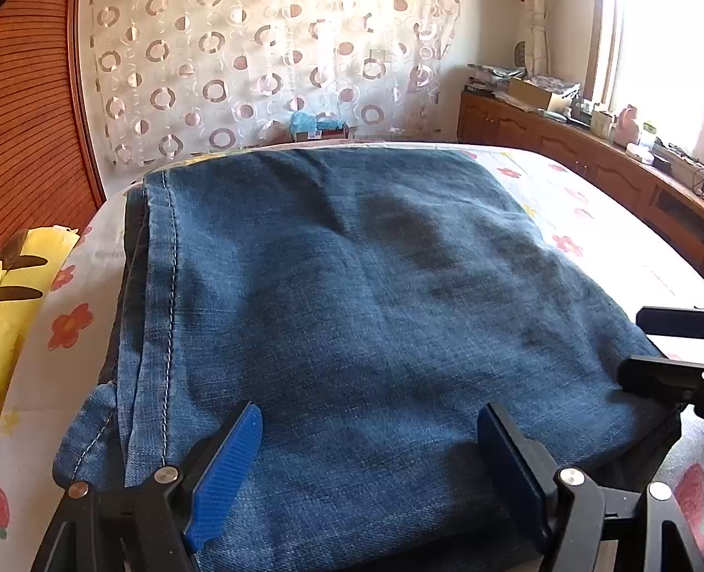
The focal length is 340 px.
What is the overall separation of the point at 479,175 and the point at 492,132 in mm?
1880

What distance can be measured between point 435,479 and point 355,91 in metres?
2.106

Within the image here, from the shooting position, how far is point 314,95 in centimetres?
176.9

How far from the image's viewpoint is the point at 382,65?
1.707 m

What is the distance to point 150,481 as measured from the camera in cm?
6.1

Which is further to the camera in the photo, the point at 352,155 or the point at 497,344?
the point at 352,155

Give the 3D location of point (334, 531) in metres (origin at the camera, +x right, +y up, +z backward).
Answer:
(-0.006, -0.068, -0.076)

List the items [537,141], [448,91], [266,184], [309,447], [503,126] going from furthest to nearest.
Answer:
[448,91] > [503,126] > [537,141] > [266,184] > [309,447]

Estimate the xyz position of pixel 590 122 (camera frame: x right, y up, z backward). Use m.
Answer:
(1.209, 0.898, -1.286)

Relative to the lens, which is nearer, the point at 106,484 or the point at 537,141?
the point at 106,484

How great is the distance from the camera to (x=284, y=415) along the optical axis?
107 mm

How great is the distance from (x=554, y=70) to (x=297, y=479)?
2338 mm

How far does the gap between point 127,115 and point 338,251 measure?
2.083m

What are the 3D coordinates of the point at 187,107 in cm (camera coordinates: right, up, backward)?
(-93.6, 103.7, -157.6)

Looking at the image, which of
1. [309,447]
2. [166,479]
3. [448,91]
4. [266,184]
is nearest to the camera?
[166,479]

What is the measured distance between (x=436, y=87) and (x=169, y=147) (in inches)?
65.13

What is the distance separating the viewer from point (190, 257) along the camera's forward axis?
145 millimetres

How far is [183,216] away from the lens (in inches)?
6.27

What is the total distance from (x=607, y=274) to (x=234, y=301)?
27.2 centimetres

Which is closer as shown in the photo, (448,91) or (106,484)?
(106,484)

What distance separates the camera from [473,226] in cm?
18.5

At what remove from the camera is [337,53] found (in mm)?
1629

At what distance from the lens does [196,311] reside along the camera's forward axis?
131 mm
